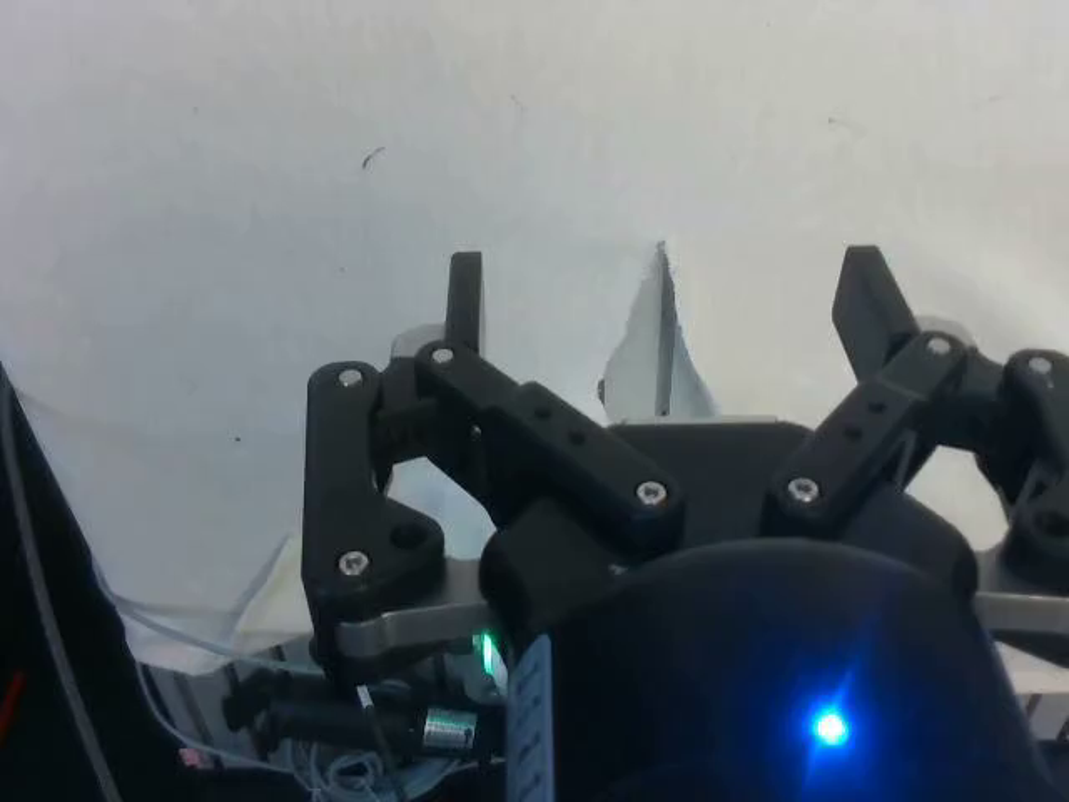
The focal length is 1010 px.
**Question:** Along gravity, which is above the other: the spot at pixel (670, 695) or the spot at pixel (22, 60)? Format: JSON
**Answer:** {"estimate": "spot at pixel (670, 695)"}

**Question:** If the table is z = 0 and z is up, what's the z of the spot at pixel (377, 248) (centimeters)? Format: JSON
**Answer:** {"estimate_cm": 0.0}

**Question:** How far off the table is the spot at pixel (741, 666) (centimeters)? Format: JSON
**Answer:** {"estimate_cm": 40.3}

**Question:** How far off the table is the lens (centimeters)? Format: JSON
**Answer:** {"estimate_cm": 46.8}

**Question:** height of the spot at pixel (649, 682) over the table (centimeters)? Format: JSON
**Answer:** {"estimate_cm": 40.4}

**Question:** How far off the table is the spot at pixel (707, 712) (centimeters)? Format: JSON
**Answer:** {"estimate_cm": 40.8}

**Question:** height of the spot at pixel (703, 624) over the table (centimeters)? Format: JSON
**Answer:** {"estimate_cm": 39.8}

